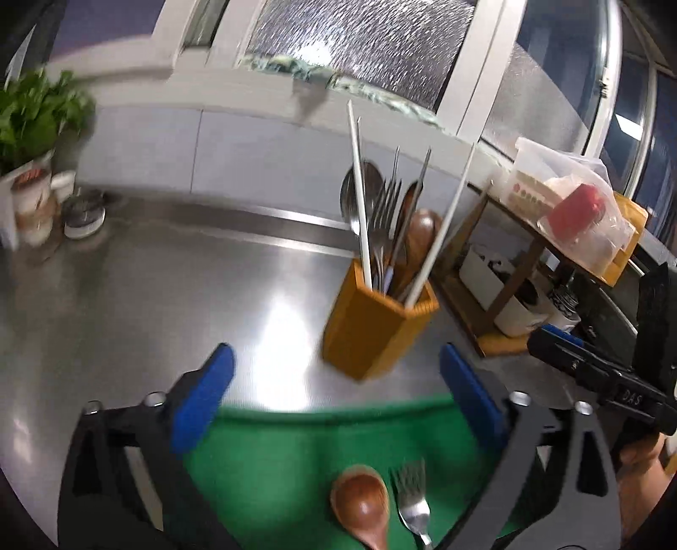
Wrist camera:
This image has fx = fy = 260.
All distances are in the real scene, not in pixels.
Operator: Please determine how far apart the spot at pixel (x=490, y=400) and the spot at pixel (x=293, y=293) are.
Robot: I'd say 27.7cm.
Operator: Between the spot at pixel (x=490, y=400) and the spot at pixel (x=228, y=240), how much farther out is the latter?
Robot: The spot at pixel (x=228, y=240) is farther by 29.9cm.
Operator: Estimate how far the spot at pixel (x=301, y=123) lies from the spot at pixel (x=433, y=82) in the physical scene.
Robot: Just about 24.8cm.
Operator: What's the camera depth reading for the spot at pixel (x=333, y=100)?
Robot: It's about 30.9cm away.
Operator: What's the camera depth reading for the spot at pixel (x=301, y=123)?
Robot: Approximately 32.4cm.
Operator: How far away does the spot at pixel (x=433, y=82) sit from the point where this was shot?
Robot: The camera is 34.0cm from the spot at pixel (x=433, y=82).
